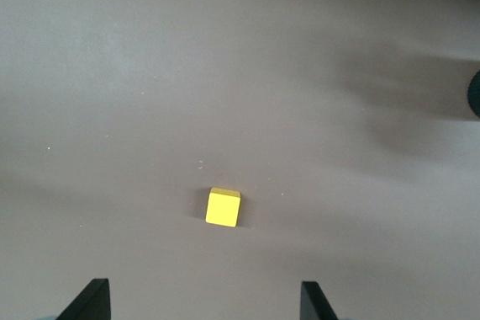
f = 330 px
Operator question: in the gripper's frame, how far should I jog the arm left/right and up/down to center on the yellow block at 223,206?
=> right 0.3 cm / down 3.9 cm
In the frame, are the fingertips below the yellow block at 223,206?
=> yes
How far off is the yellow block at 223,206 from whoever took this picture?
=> 51.9 cm
